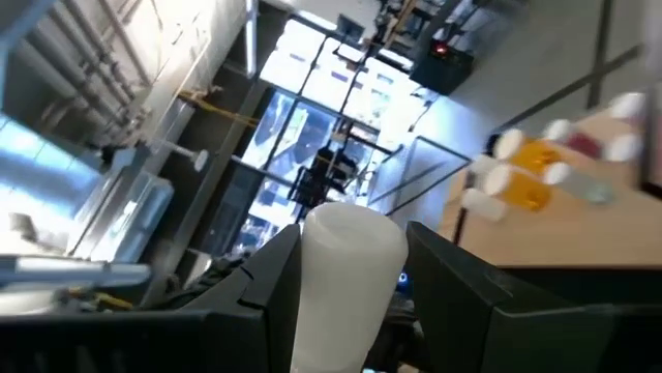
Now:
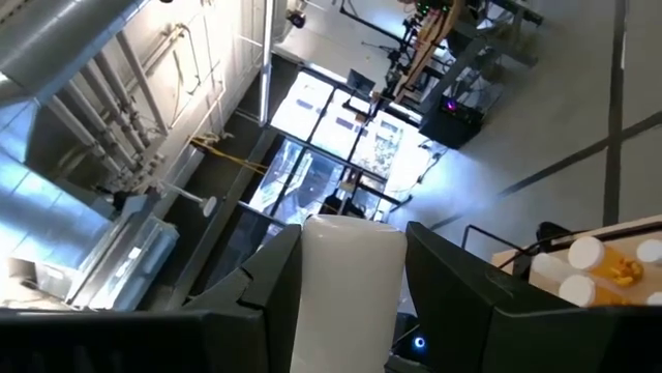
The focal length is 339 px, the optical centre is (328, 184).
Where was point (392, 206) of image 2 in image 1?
[384, 156]
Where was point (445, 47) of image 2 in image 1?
out of view
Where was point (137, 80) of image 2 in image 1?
[113, 28]
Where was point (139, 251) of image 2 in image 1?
[134, 205]
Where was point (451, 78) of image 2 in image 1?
[440, 19]
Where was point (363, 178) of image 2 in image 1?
[354, 129]
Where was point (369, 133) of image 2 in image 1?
[364, 86]
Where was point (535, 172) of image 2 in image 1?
[520, 113]
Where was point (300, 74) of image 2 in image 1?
[289, 22]
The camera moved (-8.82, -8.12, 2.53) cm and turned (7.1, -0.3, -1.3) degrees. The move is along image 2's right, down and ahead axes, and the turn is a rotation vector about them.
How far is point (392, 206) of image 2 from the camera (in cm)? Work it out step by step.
In image 1: (384, 156)
Lens distortion: small
Without the rotation = (384, 156) rotated by (-7.1, 0.3, 1.3) degrees = (386, 199)
Parallax in y = 199 - 206 = -7 px, too small to triangulate
Depth ≈ 481.4 cm
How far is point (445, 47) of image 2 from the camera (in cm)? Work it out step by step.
In image 1: out of view, so can't triangulate
Depth ≈ 326.0 cm
